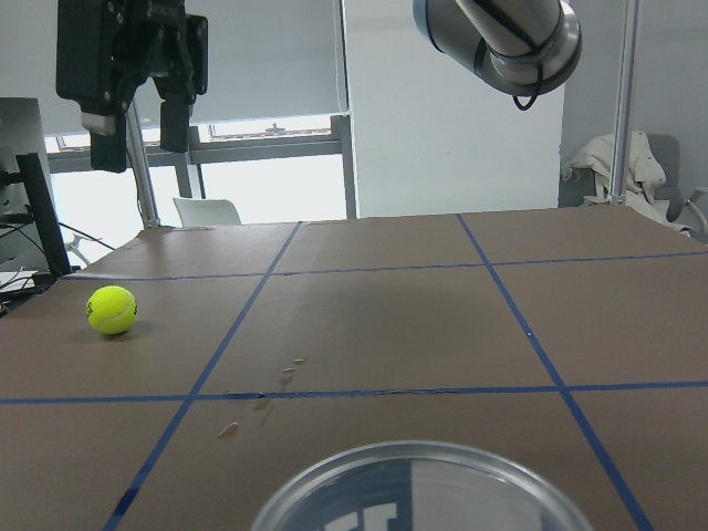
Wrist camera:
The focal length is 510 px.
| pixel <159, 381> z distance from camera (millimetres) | 603 |
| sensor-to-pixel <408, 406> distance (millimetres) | 526 |
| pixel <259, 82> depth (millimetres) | 2422 |
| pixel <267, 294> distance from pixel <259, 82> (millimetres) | 1852 |
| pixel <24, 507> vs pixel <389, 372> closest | pixel <24, 507> |
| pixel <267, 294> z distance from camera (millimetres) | 842 |
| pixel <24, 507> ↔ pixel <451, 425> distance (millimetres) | 376 |
